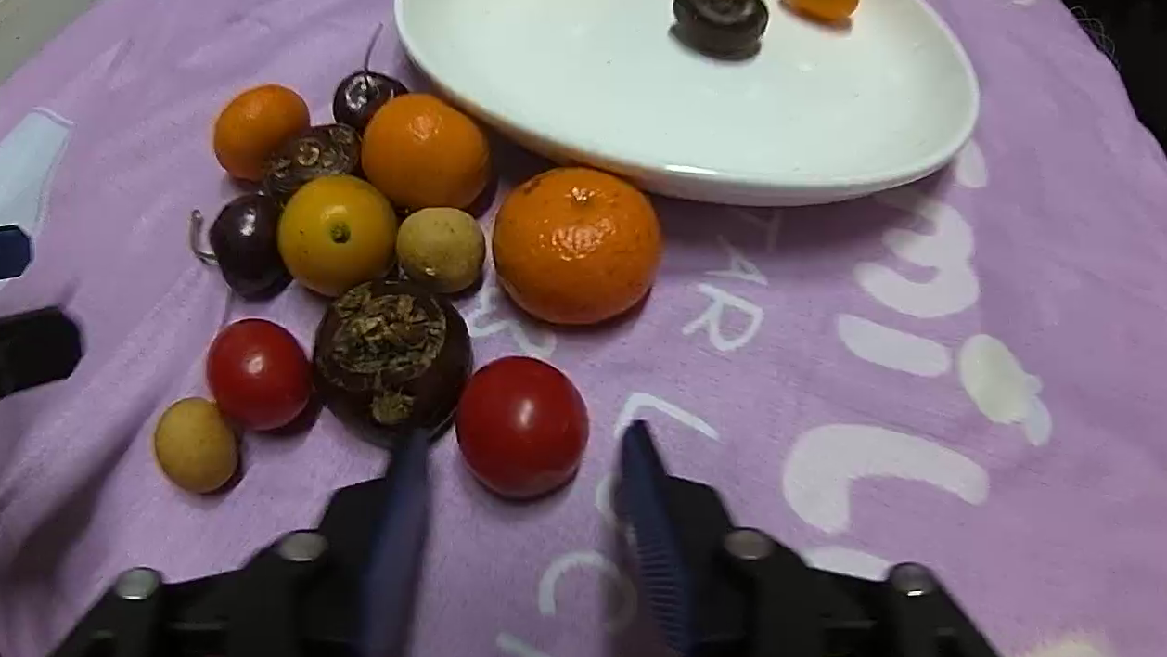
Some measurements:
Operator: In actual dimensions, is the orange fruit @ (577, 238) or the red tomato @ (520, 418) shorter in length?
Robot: The red tomato
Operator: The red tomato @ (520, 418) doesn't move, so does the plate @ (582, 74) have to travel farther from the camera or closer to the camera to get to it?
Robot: Closer
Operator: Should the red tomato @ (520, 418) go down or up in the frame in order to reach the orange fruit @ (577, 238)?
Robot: Up
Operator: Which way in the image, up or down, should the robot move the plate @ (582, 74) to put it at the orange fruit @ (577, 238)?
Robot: Down
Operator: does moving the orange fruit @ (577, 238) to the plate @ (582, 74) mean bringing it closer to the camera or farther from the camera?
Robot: Farther
